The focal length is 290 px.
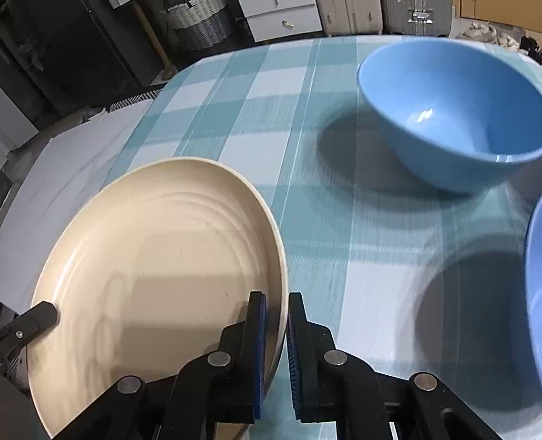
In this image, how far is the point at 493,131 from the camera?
0.710 ft

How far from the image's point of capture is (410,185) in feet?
0.785

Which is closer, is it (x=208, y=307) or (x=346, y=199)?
(x=208, y=307)

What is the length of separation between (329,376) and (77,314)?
18.8 centimetres

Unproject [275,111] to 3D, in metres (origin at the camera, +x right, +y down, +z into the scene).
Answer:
(0.006, -0.133, 0.342)

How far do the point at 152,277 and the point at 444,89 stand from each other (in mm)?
308

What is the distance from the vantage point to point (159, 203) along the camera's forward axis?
0.629ft

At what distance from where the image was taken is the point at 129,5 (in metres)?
1.214

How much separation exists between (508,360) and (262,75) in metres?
0.450

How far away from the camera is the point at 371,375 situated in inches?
2.62

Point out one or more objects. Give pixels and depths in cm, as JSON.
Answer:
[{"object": "basket", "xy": [202, 15], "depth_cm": 117.2}, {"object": "plate", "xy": [164, 263], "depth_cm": 17.0}, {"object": "cloth", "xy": [331, 235], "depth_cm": 23.6}]

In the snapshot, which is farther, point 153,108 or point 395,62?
point 153,108

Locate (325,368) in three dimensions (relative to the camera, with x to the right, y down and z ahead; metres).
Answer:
(0.015, 0.041, 0.073)

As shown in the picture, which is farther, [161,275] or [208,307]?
[161,275]

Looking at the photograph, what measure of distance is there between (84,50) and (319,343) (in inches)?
76.93

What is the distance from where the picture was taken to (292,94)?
354mm

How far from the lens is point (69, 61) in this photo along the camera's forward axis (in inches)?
52.60

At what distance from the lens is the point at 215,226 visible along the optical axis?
0.549 ft
